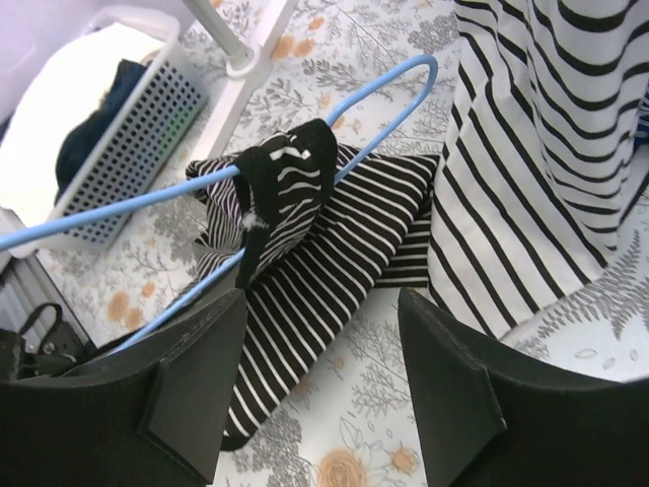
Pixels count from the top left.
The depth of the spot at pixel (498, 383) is 0.065 meters.
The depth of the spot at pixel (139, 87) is 0.460 meters.
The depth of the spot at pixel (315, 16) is 0.523 meters.
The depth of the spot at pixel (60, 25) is 0.588 meters.
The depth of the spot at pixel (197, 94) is 0.543 meters.
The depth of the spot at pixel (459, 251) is 0.295 meters.
